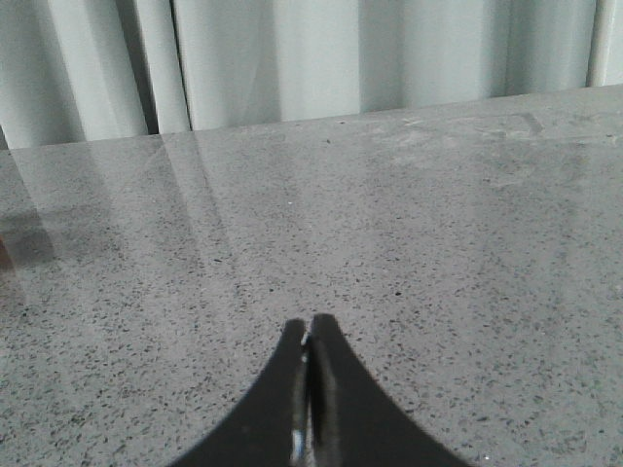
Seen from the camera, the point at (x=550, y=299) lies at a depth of 253 millimetres.
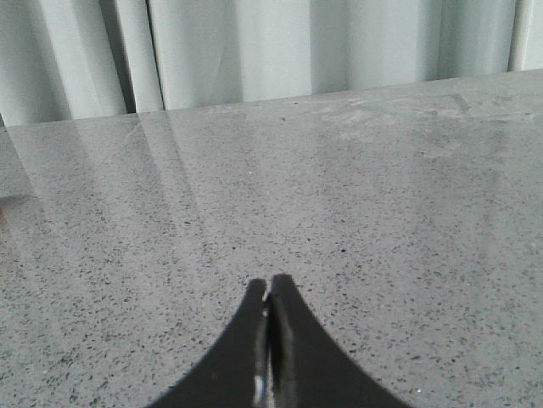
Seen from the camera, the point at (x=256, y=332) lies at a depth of 84 millimetres.
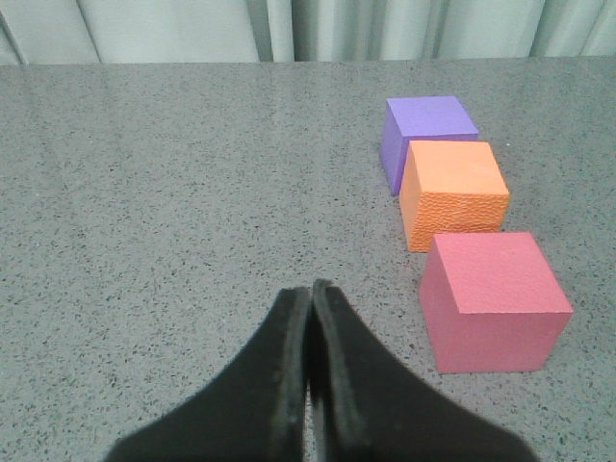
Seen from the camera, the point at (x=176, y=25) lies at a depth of 570 millimetres.
